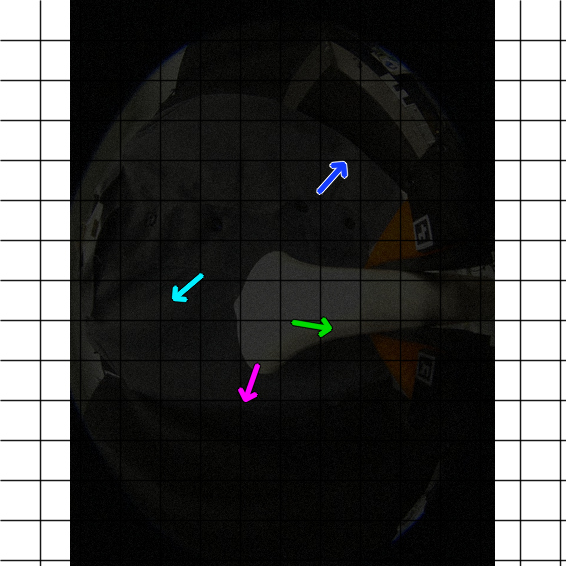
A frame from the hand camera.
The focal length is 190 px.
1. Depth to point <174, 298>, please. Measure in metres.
~0.183 m
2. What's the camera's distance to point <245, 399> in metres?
~0.185 m
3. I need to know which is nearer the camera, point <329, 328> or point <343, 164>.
point <329, 328>
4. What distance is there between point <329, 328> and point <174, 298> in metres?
~0.185 m
